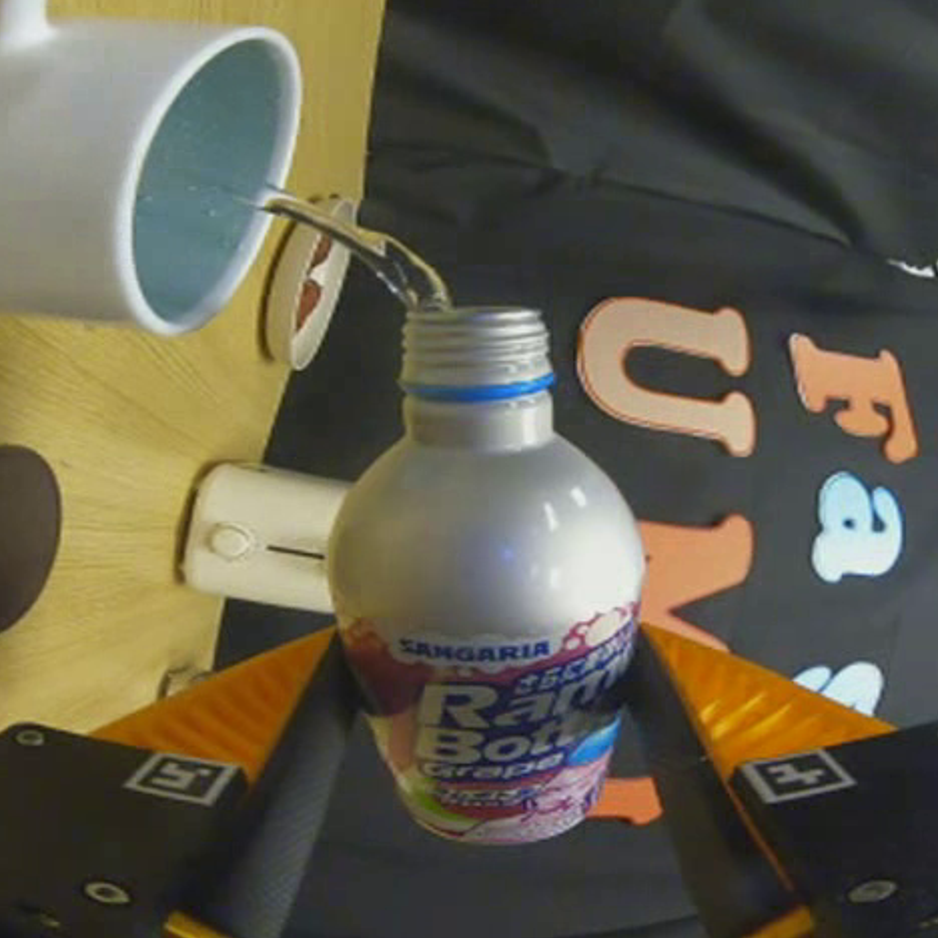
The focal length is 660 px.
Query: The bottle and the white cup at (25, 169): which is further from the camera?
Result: From the camera's viewpoint, the farther of the bottle and the white cup at (25, 169) is the bottle.
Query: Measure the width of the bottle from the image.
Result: From the image, the width of the bottle is estimated at 5.8 centimetres.
